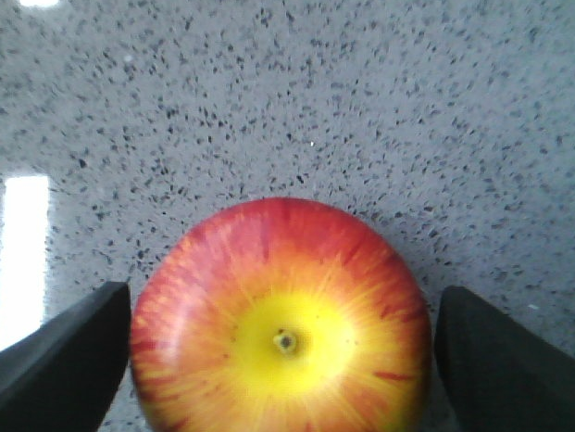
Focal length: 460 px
Prompt: What's the z-distance of the spot at pixel (118, 224) from the camera? A rough figure will do. Answer in a sentence.
Response: The camera's distance to the spot at pixel (118, 224) comes out to 16 cm.

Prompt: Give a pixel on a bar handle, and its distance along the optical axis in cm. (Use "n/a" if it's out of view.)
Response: n/a

Prompt: If I drew a straight line from the apple @ (281, 311) to the spot at pixel (379, 29), how long would it be? A rough figure will do. Answer in a sentence. (Use "n/a" if it's out of view.)
Response: The apple @ (281, 311) and the spot at pixel (379, 29) are 13 cm apart.

Prompt: Depth reading at the spot at pixel (522, 355)? A rough figure will do. Answer in a sentence.
Response: The estimated depth of the spot at pixel (522, 355) from the camera is 8 cm.

